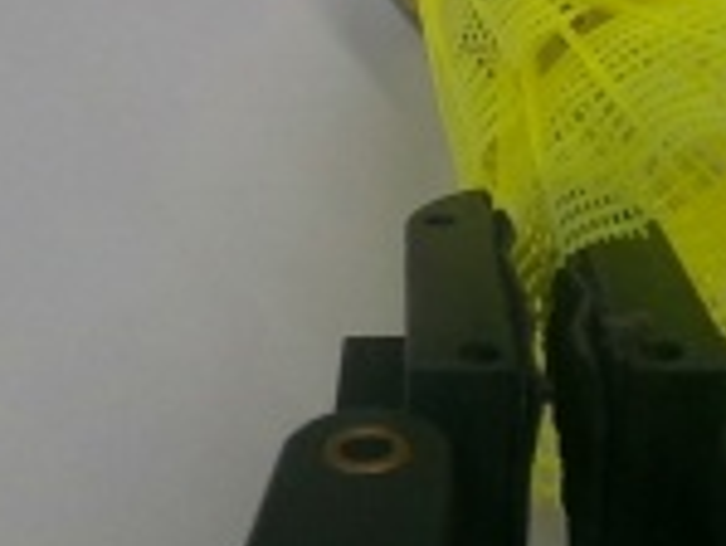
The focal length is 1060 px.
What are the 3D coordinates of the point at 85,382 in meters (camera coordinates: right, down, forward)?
(-0.036, 0.014, 0.142)

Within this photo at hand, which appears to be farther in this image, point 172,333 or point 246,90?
point 246,90

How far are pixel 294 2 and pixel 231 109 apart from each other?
2.5 cm

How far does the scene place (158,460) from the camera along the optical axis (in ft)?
0.447

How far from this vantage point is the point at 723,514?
0.069 m

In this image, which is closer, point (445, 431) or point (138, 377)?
point (445, 431)

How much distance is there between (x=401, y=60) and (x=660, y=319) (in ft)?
0.322

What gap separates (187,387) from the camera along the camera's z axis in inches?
5.55

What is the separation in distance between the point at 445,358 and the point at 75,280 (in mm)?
85

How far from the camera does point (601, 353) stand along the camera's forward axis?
0.081 m

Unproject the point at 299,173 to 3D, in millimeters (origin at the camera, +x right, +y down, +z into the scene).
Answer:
(-9, -15, 159)

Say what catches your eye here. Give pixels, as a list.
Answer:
- yellow shuttlecock (694, 114)

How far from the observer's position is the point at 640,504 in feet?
0.254

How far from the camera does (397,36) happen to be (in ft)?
0.569

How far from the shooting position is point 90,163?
0.160m

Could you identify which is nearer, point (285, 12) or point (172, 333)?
point (172, 333)

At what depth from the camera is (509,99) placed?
0.119 meters

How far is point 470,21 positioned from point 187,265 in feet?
0.175
